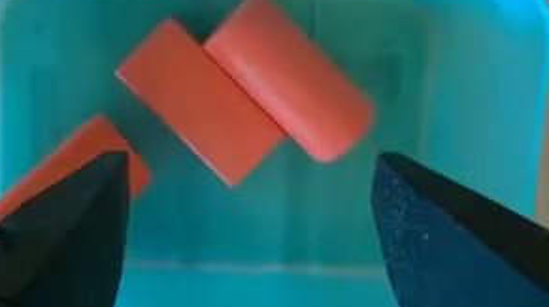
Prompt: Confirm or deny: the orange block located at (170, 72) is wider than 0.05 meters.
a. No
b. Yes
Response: a

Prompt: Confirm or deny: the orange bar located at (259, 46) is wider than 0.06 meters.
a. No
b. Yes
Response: a

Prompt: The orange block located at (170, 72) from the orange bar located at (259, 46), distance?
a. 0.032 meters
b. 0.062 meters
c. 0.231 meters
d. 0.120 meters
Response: a

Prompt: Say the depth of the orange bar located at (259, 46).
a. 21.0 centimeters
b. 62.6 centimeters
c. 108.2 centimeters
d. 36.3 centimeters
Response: a

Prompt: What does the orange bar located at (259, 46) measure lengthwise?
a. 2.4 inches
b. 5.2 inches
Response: a

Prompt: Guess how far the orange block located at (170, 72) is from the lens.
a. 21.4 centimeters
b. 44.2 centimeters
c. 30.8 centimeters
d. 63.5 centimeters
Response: a

